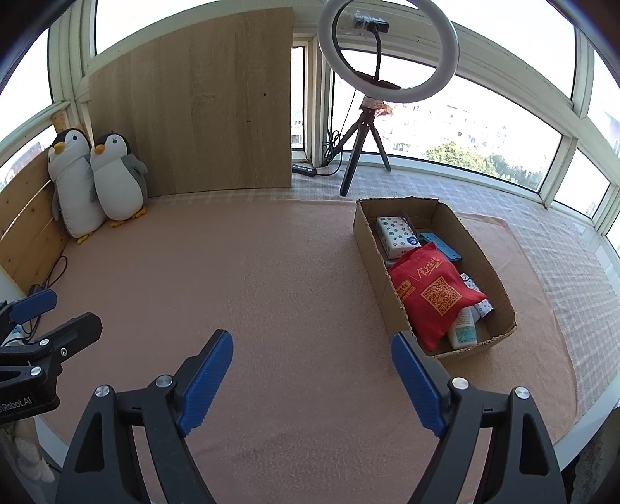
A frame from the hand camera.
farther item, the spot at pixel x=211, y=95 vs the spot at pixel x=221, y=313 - The spot at pixel x=211, y=95.
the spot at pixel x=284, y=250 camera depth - 37.5 cm.
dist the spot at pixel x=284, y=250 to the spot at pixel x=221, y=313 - 13.8 cm.
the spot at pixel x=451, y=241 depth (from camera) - 35.7 cm.
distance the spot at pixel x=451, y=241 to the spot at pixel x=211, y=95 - 53.4 cm.
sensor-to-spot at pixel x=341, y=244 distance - 38.4 cm.
